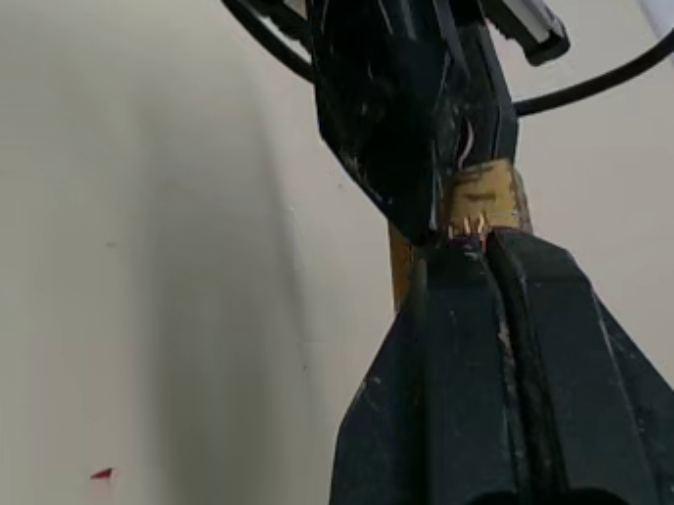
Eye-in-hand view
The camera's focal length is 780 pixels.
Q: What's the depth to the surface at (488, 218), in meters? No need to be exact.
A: Roughly 0.11 m
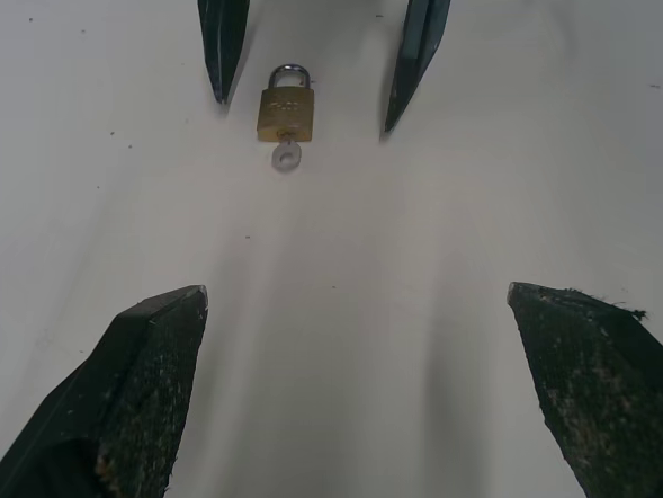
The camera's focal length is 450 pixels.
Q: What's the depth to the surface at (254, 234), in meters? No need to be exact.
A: Roughly 0.17 m
